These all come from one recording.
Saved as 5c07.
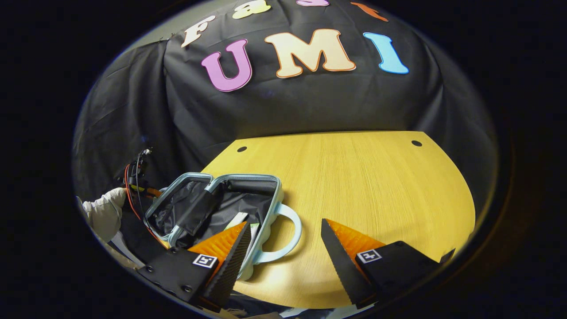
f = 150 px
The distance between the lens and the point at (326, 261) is 22 cm.
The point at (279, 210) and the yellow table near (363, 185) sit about 26 cm from each other.
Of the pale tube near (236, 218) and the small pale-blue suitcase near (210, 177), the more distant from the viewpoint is the small pale-blue suitcase.
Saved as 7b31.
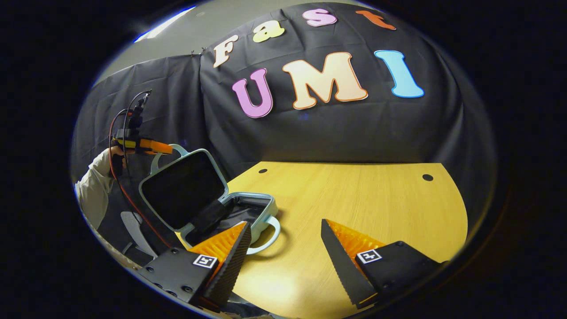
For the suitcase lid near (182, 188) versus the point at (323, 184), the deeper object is the point at (323, 184).
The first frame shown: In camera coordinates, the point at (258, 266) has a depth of 23 cm.
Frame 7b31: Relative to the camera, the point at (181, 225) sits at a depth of 34 cm.
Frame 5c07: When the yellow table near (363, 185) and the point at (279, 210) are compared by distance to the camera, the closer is the point at (279, 210).
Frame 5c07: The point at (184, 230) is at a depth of 26 cm.
